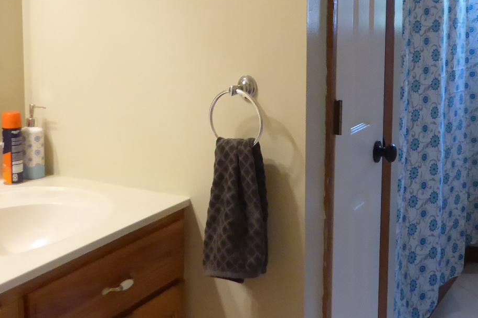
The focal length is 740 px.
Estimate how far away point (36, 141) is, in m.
2.111
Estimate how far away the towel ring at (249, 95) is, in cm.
181.0
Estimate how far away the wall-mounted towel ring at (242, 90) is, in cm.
181.0
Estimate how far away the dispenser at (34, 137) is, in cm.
215.0
